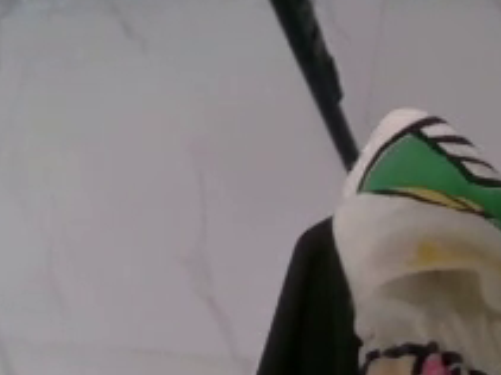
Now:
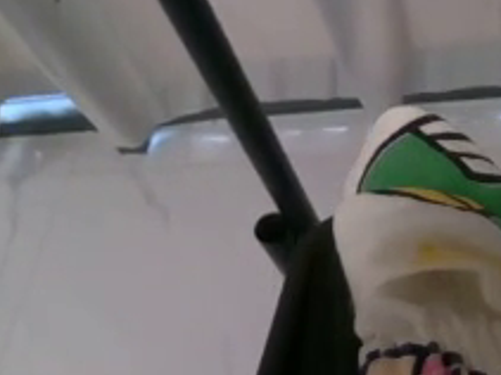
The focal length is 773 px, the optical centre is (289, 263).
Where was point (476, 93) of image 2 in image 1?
out of view
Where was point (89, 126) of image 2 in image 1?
out of view
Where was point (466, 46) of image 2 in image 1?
out of view
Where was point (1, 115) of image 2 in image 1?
out of view
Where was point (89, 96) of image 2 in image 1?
out of view
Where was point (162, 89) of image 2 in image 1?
out of view
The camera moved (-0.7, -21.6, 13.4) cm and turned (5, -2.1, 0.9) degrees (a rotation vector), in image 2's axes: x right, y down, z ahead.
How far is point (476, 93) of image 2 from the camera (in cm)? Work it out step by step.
Same point in image 1: out of view, so can't triangulate
Depth by eye ≈ 141.6 cm
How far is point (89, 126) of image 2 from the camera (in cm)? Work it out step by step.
Same point in image 1: out of view, so can't triangulate
Depth by eye ≈ 170.7 cm
